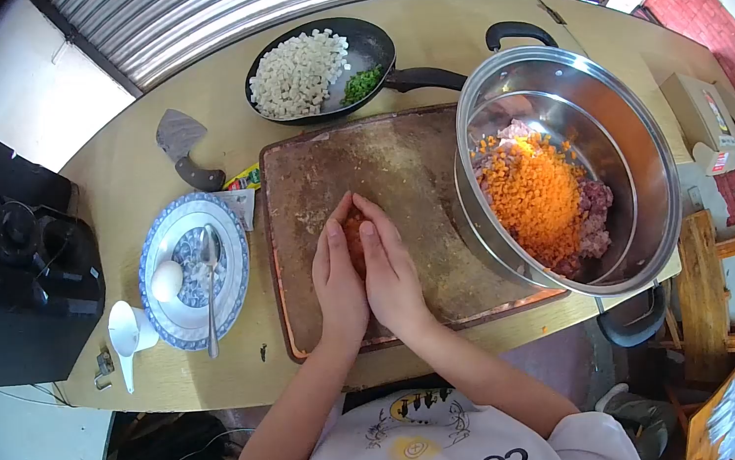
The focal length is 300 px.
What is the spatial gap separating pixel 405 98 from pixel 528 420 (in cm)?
44.8

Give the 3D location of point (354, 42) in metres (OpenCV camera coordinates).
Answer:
(-0.032, -0.337, 0.466)

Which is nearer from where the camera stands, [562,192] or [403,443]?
[403,443]

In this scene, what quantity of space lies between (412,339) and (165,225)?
0.405 metres

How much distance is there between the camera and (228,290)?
1.228ft

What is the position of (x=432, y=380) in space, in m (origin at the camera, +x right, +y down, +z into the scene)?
(0.081, 0.193, 0.349)

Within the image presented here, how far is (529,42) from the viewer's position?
25.6 cm

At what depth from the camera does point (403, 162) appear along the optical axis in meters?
0.383

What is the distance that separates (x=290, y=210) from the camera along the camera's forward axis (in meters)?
0.385

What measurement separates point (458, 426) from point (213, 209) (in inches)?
16.48

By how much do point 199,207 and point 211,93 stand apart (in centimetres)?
25.7

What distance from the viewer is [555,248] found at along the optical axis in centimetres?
30.5

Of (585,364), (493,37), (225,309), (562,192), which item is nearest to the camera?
(493,37)

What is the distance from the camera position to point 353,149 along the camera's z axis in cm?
39.6

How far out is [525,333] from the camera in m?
0.325

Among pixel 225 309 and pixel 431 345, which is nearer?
pixel 431 345

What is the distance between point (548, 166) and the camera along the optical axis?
288 mm

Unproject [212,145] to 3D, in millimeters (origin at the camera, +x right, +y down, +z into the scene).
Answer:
(-264, -146, 452)

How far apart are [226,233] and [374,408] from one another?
1.005 feet

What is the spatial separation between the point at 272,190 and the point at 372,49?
29.1 centimetres

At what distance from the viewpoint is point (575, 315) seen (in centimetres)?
31.9

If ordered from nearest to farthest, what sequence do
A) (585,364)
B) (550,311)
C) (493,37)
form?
(493,37) → (550,311) → (585,364)

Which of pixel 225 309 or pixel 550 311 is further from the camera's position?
pixel 225 309
